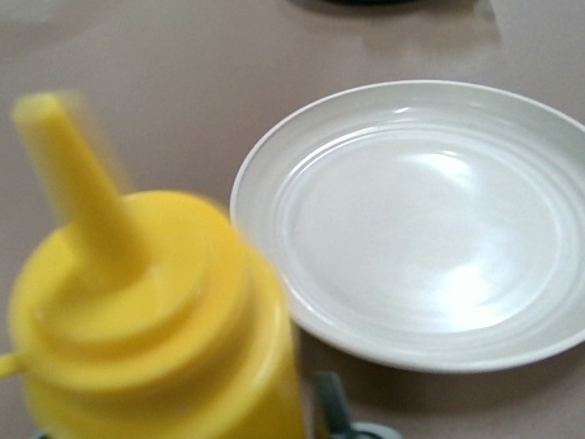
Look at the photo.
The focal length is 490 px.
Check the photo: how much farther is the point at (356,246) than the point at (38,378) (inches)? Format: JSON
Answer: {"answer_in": 7.7}
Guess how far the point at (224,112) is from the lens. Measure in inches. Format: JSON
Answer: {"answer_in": 14.3}
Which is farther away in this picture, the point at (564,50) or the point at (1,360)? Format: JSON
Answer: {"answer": "point at (564,50)"}
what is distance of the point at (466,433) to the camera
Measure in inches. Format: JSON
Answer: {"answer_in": 7.7}
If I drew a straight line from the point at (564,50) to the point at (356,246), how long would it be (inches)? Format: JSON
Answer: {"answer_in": 9.7}
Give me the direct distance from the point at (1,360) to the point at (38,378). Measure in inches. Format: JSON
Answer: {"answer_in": 7.8}
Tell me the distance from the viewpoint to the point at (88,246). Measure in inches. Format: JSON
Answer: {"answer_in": 2.6}
